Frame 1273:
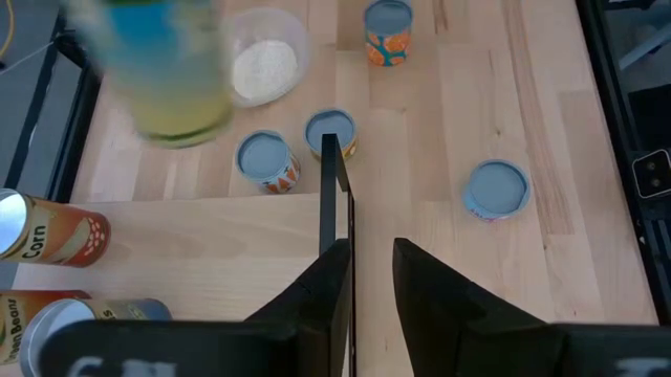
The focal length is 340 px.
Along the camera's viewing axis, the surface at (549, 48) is 0.445 m out.
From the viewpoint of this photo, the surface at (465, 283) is 0.073 m away.
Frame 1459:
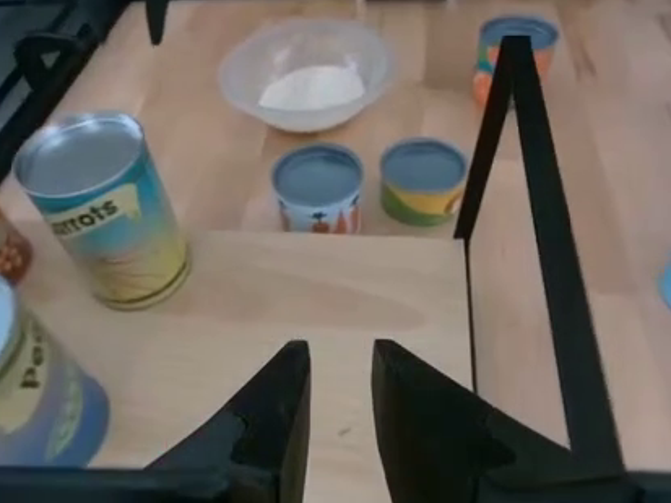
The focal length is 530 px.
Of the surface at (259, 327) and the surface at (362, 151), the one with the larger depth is the surface at (362, 151).
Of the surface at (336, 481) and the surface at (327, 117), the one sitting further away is the surface at (327, 117).
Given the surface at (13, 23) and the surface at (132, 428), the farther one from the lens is the surface at (13, 23).
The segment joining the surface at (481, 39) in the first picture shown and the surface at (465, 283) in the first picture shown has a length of 0.482 m.
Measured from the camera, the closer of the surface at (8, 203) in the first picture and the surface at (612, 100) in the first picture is the surface at (8, 203) in the first picture.
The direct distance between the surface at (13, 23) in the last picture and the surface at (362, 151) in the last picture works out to 2.896 m.
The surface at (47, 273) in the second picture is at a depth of 0.334 m.
